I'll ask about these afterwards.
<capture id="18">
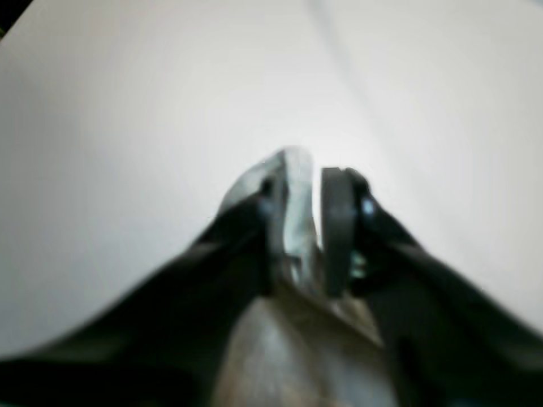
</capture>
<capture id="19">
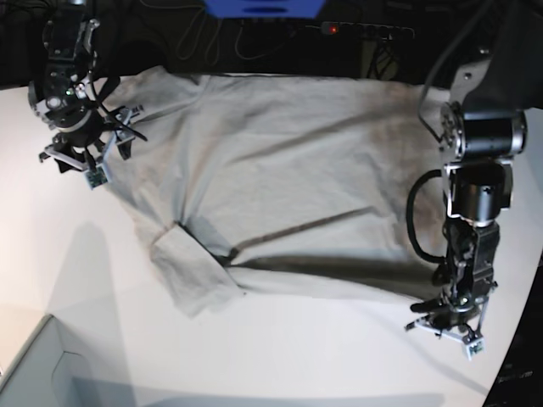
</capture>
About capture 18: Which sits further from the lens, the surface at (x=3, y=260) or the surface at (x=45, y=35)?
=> surface at (x=45, y=35)
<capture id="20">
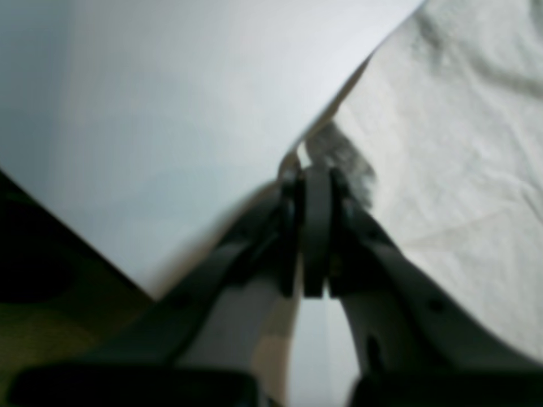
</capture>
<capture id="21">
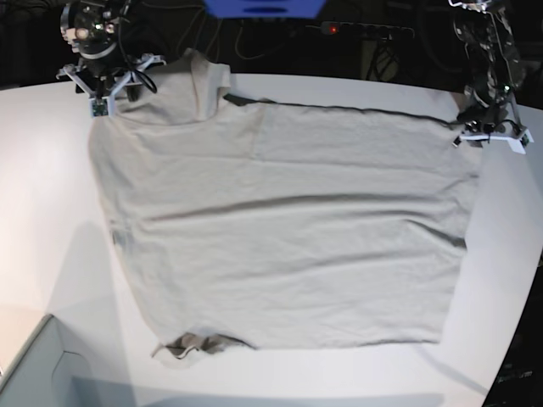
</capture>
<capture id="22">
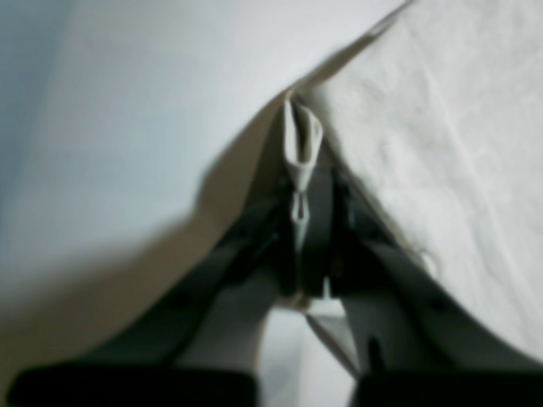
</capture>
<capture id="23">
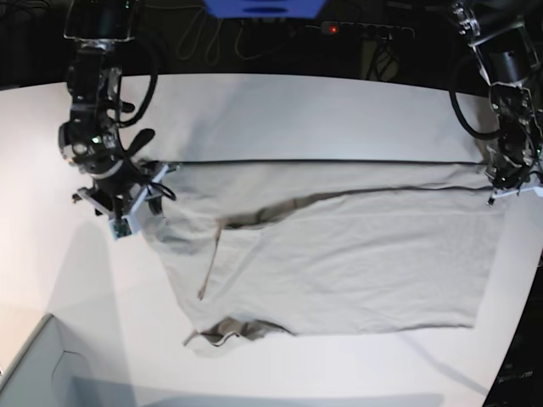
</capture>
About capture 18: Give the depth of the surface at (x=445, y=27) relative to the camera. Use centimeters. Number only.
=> 28.1
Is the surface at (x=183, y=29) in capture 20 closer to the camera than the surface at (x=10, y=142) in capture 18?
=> yes
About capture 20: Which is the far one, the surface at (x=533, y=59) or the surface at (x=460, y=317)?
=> surface at (x=533, y=59)
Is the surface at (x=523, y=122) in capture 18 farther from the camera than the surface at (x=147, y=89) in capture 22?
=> yes
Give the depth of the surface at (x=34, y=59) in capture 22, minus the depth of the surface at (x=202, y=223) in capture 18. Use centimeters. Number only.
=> -11.5
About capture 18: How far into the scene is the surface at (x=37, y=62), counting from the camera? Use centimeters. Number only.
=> 28.9
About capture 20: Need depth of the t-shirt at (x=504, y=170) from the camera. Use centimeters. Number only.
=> 16.0
